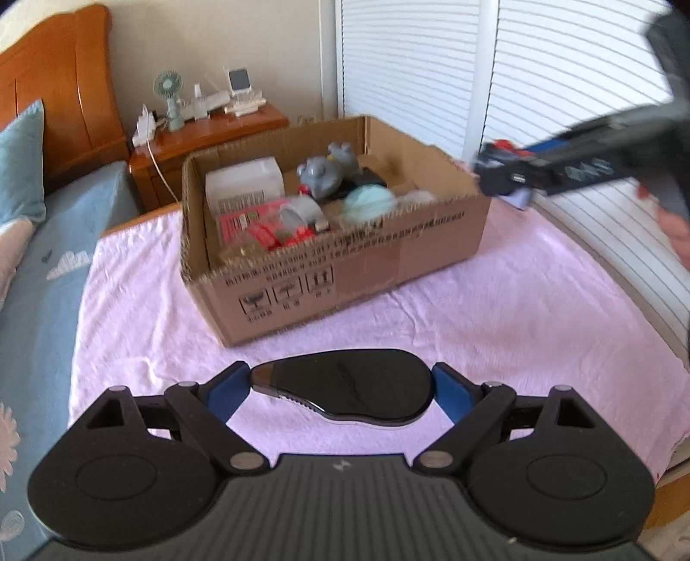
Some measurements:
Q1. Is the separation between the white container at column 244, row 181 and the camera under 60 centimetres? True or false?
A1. True

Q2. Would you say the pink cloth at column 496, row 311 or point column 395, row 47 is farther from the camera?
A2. point column 395, row 47

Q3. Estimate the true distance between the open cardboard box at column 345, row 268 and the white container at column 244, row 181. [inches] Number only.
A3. 6.4

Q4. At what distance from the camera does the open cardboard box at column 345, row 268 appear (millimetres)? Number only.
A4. 228

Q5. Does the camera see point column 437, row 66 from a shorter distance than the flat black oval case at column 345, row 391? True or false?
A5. False

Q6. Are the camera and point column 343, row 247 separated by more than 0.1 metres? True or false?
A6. True

